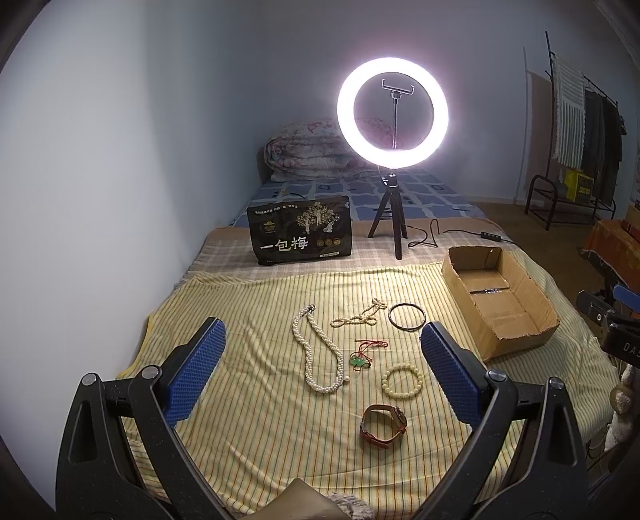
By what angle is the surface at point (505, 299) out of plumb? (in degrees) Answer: 89
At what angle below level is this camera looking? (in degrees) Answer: 34
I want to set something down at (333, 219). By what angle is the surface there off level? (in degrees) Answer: 78
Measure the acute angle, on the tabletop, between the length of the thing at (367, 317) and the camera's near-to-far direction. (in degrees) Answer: 66
